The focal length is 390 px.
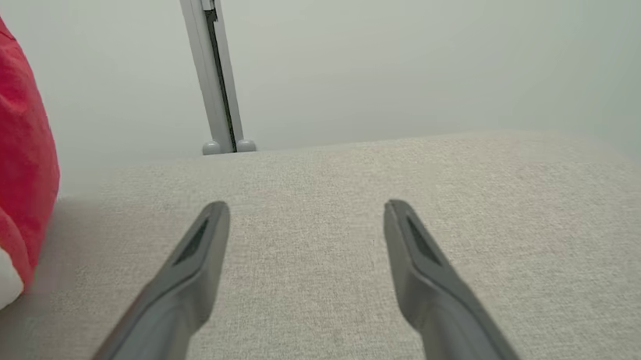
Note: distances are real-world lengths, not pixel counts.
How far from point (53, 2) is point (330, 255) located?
0.702 meters

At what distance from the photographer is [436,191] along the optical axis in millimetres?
345

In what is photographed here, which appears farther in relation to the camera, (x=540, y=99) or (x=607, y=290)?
(x=540, y=99)

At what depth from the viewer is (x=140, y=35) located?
2.235ft

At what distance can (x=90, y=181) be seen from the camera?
0.399m

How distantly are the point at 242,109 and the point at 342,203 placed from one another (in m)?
0.500

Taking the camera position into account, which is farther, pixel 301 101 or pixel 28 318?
pixel 301 101

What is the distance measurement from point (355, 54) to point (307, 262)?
21.86 inches

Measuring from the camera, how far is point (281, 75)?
2.434 ft

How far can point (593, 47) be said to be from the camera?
30.05 inches

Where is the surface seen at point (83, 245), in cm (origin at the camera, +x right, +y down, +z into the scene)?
(-18.7, 5.2, 29.4)

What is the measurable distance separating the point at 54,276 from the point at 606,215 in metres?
0.419

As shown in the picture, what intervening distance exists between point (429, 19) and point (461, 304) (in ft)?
2.404

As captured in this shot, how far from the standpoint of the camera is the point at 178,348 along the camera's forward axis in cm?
7.1

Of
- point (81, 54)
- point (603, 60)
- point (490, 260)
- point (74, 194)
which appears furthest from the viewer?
point (603, 60)

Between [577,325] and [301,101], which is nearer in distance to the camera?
[577,325]

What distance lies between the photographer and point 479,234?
290 mm

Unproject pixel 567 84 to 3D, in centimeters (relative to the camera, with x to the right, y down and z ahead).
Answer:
(50.1, -19.4, 80.0)

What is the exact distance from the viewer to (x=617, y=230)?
29.3 cm

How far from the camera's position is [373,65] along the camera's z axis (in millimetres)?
747

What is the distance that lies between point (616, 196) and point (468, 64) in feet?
1.607

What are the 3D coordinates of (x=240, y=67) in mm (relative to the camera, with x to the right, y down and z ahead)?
(-153, -215, 728)

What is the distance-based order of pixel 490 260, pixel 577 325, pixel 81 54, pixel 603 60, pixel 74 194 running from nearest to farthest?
pixel 577 325, pixel 490 260, pixel 74 194, pixel 81 54, pixel 603 60
